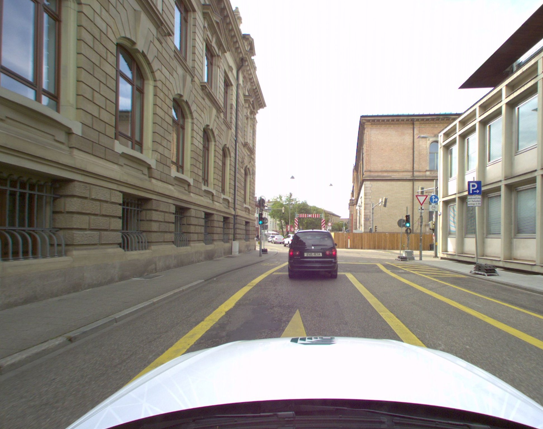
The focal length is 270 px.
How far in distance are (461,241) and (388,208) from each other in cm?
2186

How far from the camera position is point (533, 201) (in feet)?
32.6

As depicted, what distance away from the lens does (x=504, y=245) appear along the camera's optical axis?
10958 millimetres

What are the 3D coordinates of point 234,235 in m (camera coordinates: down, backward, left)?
(1.61, -21.02, 2.69)

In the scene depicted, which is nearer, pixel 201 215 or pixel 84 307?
pixel 84 307

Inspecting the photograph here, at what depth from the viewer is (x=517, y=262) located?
10.1m

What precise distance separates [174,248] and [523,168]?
1531 cm

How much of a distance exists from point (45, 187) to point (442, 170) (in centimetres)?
1958

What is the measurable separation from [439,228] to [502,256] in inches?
248

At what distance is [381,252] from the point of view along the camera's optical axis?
81.9ft

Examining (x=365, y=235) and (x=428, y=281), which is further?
(x=365, y=235)

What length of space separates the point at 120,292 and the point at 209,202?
9466 mm

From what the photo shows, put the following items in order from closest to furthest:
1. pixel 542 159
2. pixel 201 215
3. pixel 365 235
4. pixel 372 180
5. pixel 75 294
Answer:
pixel 75 294, pixel 542 159, pixel 201 215, pixel 365 235, pixel 372 180

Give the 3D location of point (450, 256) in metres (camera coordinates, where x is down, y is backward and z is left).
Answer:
(2.58, -15.63, -11.33)

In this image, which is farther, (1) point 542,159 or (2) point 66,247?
(1) point 542,159

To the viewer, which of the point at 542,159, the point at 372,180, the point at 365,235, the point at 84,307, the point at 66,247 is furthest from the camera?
the point at 372,180

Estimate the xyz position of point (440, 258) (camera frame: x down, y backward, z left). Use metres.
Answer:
(2.95, -17.14, -11.68)

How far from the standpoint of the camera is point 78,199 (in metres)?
7.41

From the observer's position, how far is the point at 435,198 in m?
16.8

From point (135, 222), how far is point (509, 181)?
15461 mm

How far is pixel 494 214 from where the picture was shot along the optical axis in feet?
40.0

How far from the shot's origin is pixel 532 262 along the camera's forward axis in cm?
955

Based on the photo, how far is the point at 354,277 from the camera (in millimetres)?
9140
